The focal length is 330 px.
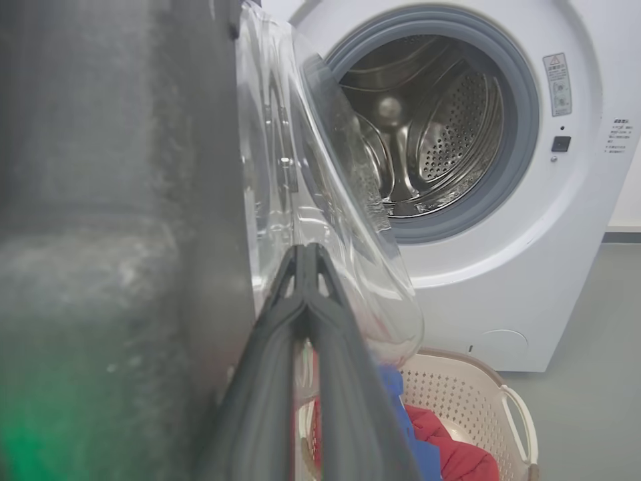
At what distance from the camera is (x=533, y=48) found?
405 millimetres

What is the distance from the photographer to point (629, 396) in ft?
2.05

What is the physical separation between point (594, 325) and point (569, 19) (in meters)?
0.74

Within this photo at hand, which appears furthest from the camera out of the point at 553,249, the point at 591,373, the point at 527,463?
the point at 591,373

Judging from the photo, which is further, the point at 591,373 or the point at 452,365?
the point at 591,373

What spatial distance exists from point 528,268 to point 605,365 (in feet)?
1.29

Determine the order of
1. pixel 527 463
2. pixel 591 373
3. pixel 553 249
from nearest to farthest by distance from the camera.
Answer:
1. pixel 527 463
2. pixel 553 249
3. pixel 591 373

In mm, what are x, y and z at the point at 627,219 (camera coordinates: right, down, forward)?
(1047, -71, 1071)

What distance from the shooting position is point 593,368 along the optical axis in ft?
2.26

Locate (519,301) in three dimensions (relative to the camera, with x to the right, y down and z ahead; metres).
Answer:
(0.351, 0.108, 0.572)

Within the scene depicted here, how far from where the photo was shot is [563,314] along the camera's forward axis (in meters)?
0.58

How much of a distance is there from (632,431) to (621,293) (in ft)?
1.54

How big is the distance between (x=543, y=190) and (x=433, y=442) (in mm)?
430

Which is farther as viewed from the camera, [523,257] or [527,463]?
[523,257]

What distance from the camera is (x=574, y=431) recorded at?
0.58 m

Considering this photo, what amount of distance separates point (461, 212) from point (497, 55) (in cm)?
22.9

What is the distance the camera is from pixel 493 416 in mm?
500

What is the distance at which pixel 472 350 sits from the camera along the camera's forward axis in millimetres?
642

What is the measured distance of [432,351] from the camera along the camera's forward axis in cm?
55.8

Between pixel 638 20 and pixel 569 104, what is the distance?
115mm

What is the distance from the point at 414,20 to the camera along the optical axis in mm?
405

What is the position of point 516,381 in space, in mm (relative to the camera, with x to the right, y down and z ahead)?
(406, 293, 674)
